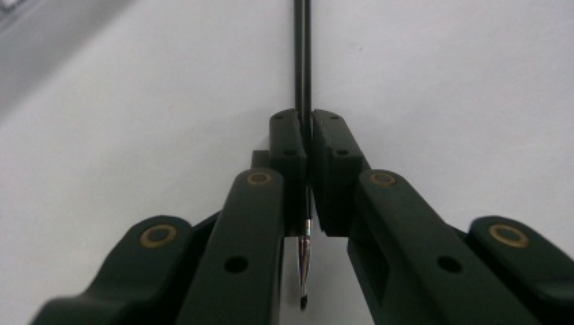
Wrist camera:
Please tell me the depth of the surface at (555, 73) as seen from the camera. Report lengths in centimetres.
11.5 centimetres
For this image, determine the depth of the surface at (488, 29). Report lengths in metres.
0.112 metres
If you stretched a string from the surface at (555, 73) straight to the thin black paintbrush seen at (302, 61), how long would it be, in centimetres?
10.1 centimetres
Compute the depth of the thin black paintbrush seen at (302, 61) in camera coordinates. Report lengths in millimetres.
107 millimetres
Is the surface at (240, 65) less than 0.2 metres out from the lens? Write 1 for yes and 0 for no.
1
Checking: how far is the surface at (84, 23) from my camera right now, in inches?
4.0 inches
